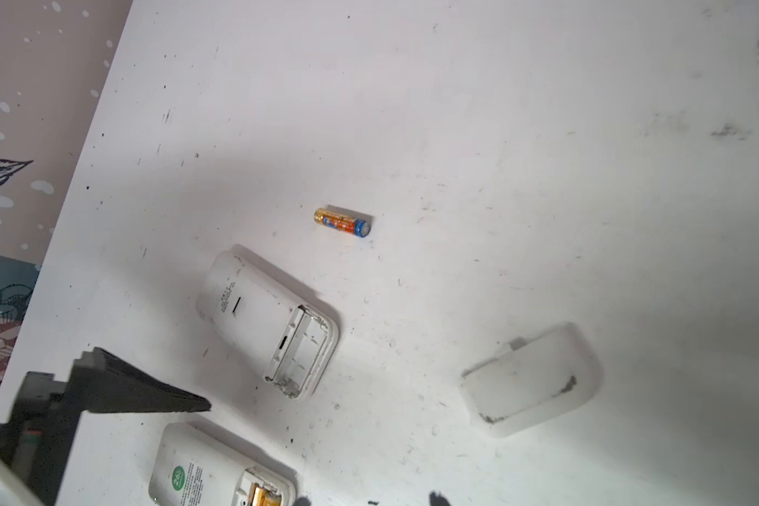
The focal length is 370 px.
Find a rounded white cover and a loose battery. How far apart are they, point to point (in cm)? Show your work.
Rounded white cover: at (531, 380), depth ≈ 16.0 cm
Loose battery: at (342, 223), depth ≈ 23.5 cm
Offset in the image plane ≈ 11.9 cm
Depth offset = 23.5 − 16.0 = 7.5 cm
Straight-line distance = √(offset in the image plane² + depth offset²) = √(11.9² + 7.5²) = 14.1 cm
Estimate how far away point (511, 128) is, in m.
0.198
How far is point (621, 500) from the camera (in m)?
0.144
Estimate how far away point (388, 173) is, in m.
0.236
